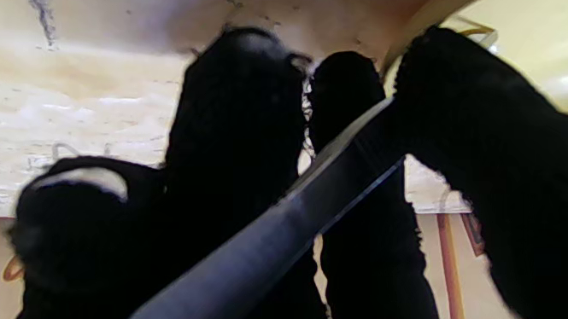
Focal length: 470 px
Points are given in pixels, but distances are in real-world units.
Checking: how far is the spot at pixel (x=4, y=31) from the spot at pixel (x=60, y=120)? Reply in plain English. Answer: Going straight from the spot at pixel (x=4, y=31) to the spot at pixel (x=60, y=120) covers 2.4 in.
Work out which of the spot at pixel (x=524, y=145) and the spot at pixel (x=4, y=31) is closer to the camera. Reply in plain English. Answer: Of the spot at pixel (x=524, y=145) and the spot at pixel (x=4, y=31), the lower depth value goes to the spot at pixel (x=524, y=145).
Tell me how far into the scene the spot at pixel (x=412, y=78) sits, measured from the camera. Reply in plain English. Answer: From where the picture was taken, the spot at pixel (x=412, y=78) is about 3.4 in away.
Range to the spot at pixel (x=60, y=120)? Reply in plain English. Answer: The camera sees the spot at pixel (x=60, y=120) at a depth of 7.1 in.
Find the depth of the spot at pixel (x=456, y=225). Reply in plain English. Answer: Looking through the camera, the spot at pixel (x=456, y=225) is about 16.7 in away.
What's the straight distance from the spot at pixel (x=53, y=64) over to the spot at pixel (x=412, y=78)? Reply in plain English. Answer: The distance from the spot at pixel (x=53, y=64) to the spot at pixel (x=412, y=78) is 4.2 in.
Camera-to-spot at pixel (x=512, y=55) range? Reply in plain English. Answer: The spot at pixel (x=512, y=55) is at a depth of 5.1 in.
